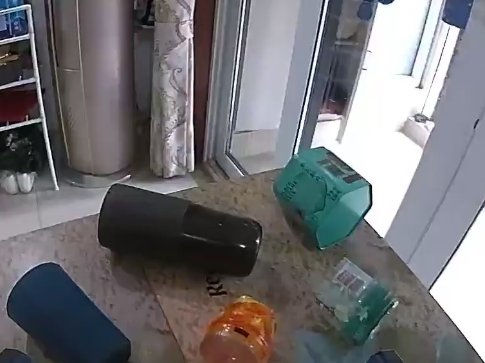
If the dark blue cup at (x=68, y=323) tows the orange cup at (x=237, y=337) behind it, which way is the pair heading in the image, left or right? Left
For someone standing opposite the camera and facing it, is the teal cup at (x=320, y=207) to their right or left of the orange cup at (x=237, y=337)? Left
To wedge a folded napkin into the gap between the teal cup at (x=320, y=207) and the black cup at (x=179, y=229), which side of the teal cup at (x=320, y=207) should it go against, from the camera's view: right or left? Left
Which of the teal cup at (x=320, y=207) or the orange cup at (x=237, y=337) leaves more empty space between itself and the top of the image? The orange cup
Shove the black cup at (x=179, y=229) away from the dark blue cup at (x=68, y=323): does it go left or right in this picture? Right
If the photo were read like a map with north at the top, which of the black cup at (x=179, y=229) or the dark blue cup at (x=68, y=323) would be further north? The black cup
